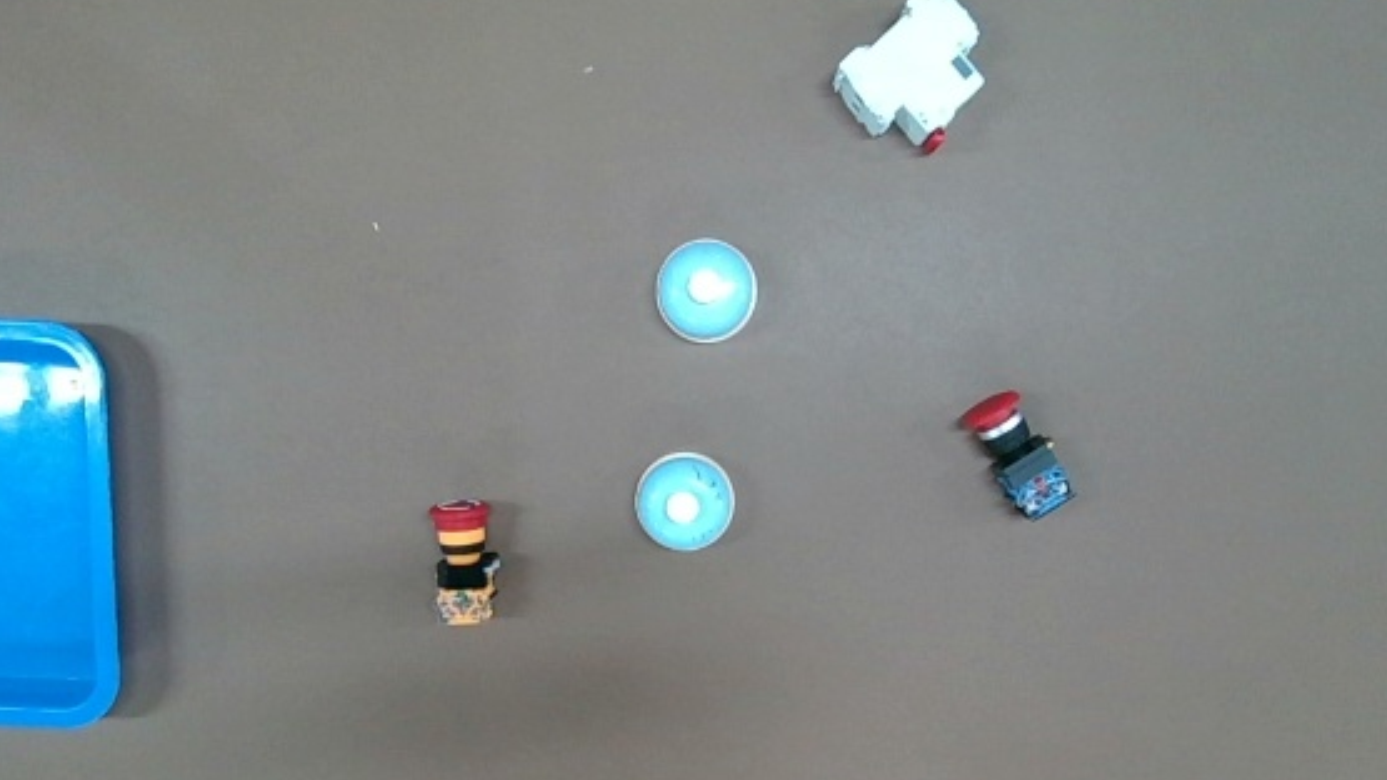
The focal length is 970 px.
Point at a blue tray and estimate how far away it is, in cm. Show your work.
Position in the image: (11, 498)
Opposite edges: (13, 323), (13, 723)
Size in the image = 723 - 323 = 400 px
Physical size: about 26.0 cm
Distance from the camera = focal length * physical size / size in the image = 970 * 26.0 / 400 = 63.0 cm
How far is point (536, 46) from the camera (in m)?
0.599
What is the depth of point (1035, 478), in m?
0.604
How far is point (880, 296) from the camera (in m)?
0.619
